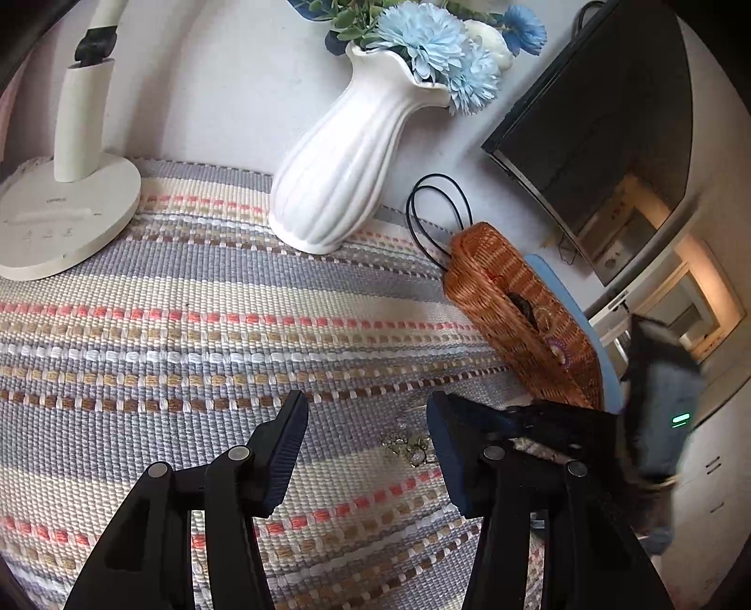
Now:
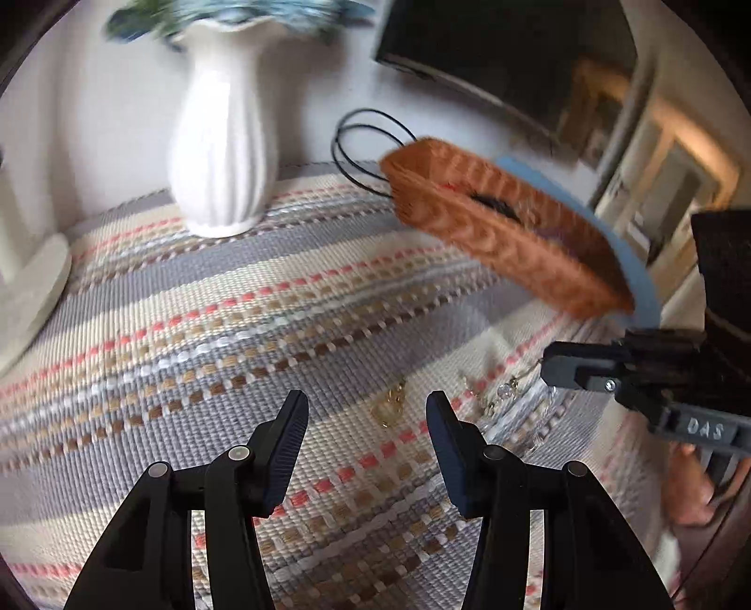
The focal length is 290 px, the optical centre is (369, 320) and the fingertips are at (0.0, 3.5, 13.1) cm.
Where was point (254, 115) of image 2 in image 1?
[387, 156]
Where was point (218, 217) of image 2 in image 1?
[312, 231]
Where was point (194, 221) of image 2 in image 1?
[281, 223]
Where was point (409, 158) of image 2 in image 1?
[471, 242]
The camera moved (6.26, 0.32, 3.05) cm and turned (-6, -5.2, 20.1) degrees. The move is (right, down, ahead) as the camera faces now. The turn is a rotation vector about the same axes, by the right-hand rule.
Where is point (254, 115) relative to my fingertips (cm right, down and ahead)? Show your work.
Match in image 1: (387, 156)
Lens distortion: too large to triangulate
Depth ≈ 15.1 cm
Right of the camera ≈ -7.9 cm
Down from the camera ≈ -14.2 cm
From the fingertips = (right, down, depth) − fingertips = (-7.9, -14.2, 15.1) − (0.0, 3.5, 13.1) = (-7.9, -17.7, 2.0) cm
Between the fingers? no
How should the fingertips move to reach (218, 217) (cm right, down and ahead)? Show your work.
Match in image 1: (312, 231)
Lens distortion: too large to triangulate
Depth ≈ 19.1 cm
Right of the camera ≈ -11.5 cm
Down from the camera ≈ -8.0 cm
From the fingertips = (right, down, depth) − fingertips = (-11.5, -8.0, 19.1) − (0.0, 3.5, 13.1) = (-11.5, -11.5, 6.0) cm
Between the fingers? no
